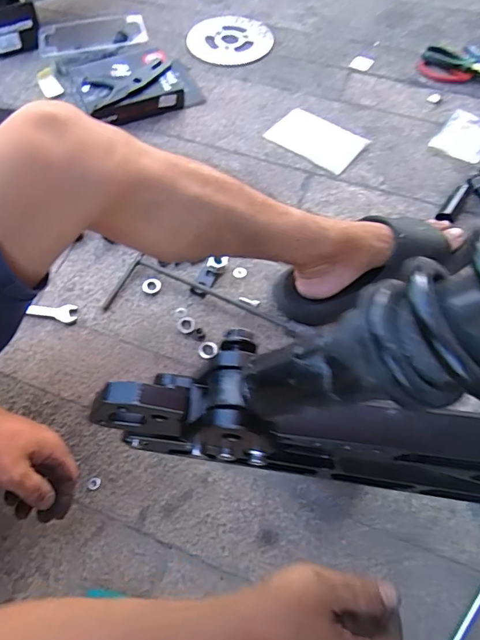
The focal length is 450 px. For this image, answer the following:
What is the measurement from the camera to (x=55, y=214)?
1.247 feet

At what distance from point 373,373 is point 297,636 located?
234mm

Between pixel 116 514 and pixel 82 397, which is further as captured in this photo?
pixel 82 397

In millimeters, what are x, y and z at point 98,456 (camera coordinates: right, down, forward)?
(-172, 159, 501)

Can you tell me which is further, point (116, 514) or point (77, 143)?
point (116, 514)

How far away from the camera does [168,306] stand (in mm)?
611

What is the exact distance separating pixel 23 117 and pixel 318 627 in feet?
1.440

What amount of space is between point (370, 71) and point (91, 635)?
977 mm

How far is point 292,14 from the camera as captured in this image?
978 mm

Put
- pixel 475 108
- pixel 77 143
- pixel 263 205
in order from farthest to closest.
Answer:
pixel 475 108 > pixel 263 205 > pixel 77 143

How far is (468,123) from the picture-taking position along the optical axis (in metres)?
0.847

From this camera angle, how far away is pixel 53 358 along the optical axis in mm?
551

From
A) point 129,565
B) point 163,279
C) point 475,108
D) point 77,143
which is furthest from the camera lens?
point 475,108

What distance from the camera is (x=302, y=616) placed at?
30.6 cm

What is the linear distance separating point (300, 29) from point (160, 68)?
354 millimetres

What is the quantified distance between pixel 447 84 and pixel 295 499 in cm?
79.3

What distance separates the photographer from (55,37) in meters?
0.797

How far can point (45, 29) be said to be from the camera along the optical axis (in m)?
0.798

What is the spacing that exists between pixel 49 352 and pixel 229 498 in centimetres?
28.8

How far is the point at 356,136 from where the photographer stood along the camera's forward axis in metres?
0.809

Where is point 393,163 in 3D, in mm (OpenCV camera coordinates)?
(233, -256, 786)

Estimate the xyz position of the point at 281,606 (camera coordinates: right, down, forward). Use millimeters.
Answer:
(22, 192, 308)

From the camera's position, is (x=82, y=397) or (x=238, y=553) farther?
(x=82, y=397)
